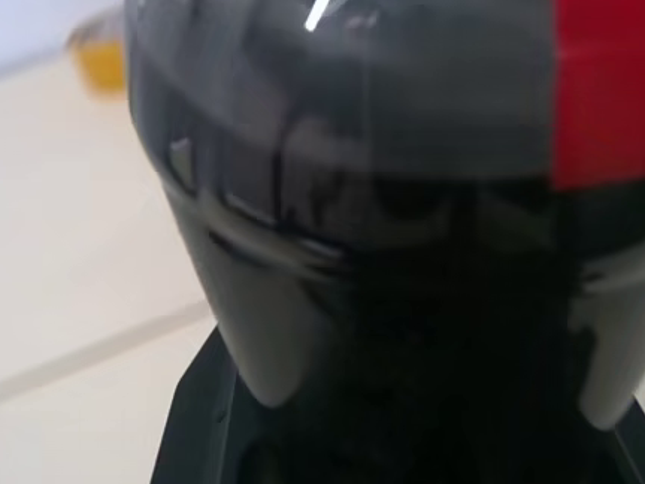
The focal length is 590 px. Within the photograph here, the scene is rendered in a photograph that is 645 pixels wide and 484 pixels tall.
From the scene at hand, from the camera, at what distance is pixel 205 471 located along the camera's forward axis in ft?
0.204

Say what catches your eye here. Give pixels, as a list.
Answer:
- dark drink (417,226)

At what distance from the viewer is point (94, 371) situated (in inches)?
9.32

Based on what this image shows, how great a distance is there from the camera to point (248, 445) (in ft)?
0.210

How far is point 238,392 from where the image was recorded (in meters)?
0.067

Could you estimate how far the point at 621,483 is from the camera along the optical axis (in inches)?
2.52
